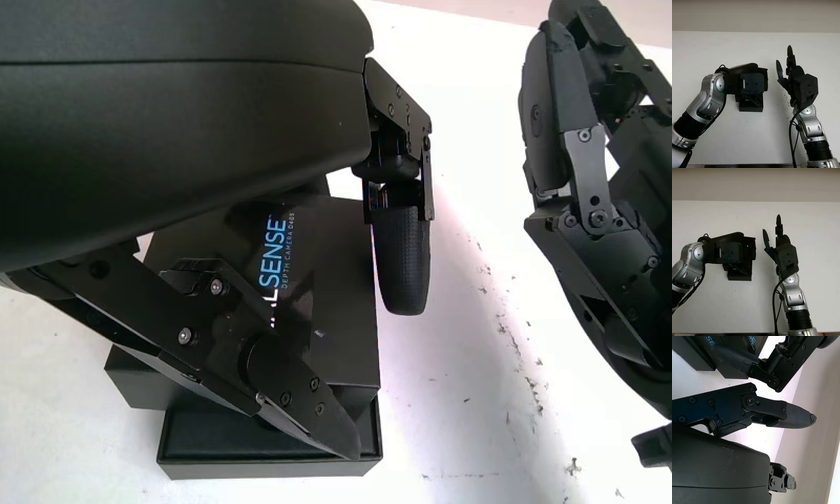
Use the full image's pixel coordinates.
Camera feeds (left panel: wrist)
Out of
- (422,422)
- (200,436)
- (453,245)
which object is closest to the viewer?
(200,436)

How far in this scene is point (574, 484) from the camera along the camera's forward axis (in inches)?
8.42

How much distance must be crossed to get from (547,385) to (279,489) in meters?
0.167

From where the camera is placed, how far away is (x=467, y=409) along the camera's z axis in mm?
227

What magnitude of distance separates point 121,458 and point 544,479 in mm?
208

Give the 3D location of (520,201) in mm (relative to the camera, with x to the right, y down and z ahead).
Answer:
(155, -41, 343)

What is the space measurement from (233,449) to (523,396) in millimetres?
169

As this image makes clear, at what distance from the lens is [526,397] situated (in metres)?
0.238

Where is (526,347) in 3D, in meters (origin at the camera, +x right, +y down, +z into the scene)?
(0.121, 0.062, 0.259)

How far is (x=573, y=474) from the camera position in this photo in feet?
0.712

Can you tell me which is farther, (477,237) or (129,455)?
(477,237)

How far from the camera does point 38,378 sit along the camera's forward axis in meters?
0.193

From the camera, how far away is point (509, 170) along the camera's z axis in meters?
0.364

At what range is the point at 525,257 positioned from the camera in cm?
30.6

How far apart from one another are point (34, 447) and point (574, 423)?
274 mm

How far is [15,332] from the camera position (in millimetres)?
203

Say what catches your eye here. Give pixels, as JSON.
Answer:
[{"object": "lid", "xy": [316, 285]}]

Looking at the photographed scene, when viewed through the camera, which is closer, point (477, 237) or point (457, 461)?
point (457, 461)
